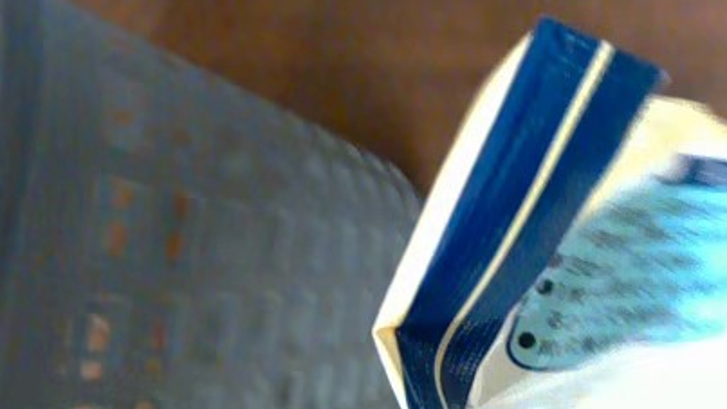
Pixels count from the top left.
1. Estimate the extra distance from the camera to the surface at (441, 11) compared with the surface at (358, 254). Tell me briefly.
Looks like 0.118 m.
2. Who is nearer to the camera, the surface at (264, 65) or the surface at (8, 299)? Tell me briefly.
The surface at (8, 299) is closest.
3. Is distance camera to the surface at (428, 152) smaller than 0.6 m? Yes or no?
yes
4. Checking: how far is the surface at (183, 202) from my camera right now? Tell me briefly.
Depth: 0.213 m.
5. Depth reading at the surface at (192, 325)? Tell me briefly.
Close to 0.217 m.
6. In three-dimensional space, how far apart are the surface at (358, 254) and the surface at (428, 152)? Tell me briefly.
Around 0.134 m, point to point.
